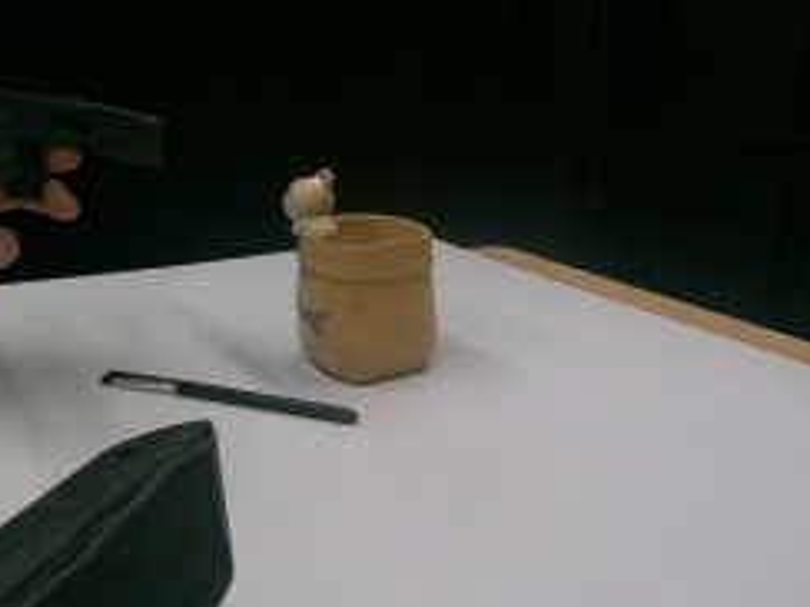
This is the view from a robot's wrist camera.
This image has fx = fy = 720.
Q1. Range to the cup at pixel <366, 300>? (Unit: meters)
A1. 0.374 meters from the camera.

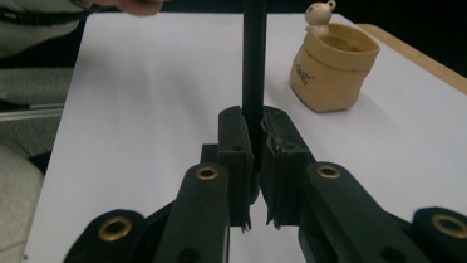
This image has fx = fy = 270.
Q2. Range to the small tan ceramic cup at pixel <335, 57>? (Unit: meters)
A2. 0.263 meters from the camera.

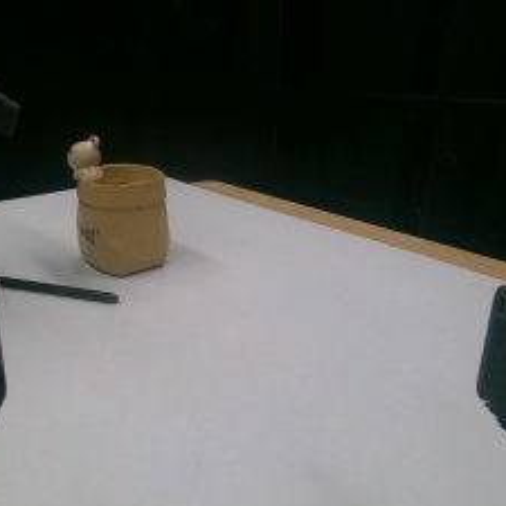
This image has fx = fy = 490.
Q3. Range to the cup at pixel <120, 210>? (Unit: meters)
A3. 0.379 meters from the camera.

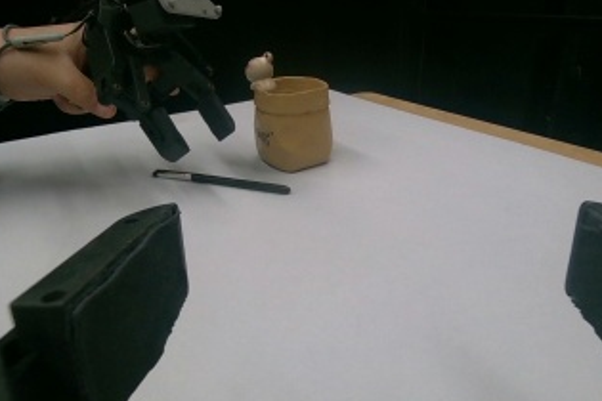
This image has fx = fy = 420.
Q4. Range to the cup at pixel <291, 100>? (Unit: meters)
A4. 0.372 meters from the camera.

